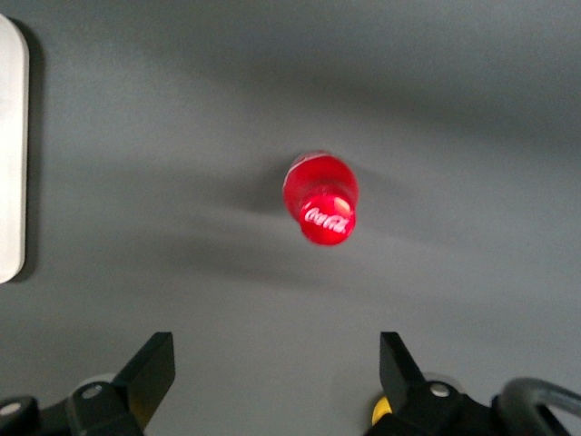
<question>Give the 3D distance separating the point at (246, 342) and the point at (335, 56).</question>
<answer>about 0.302 meters</answer>
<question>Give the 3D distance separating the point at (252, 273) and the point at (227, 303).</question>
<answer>about 0.044 meters</answer>
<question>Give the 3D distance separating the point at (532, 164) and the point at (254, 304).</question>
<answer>about 0.308 meters</answer>
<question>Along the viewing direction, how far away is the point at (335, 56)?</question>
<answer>about 0.311 meters</answer>
